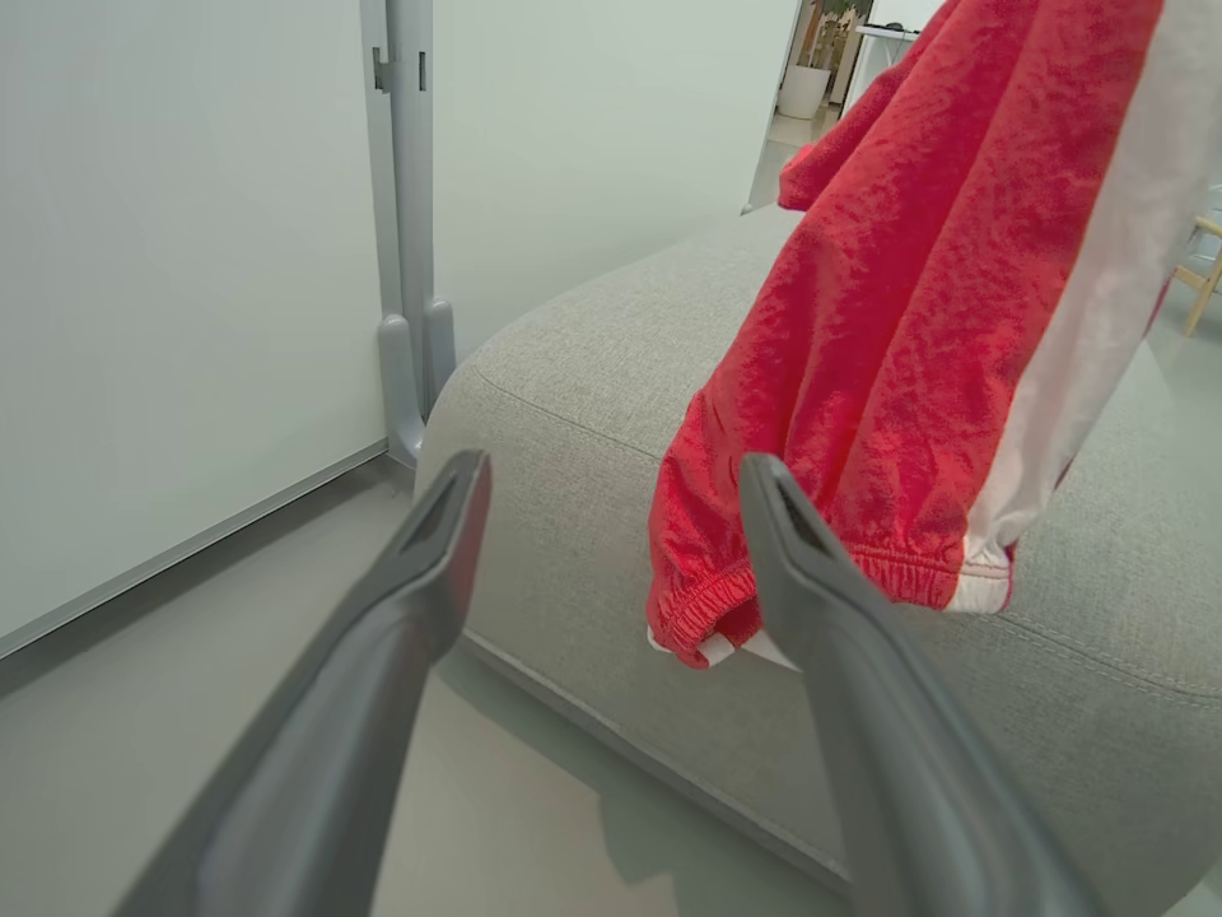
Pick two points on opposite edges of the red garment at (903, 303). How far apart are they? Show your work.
Actual size ≈ 11.2 cm
Edges: (780, 252), (1114, 391)
Apparent size = √((1114 − 780)² + (391 − 252)²) = 362 px
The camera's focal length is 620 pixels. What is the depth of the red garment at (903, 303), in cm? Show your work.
Depth = focal length × actual size / apparent size = 620 × 11.2 / 362 = 19.2 cm
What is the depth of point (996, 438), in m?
0.200
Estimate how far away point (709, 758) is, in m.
0.408
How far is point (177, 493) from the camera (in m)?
0.566
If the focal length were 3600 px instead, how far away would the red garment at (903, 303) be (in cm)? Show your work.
Depth = focal length × actual size / apparent size = 3600 × 11.2 / 362 = 111.4 cm
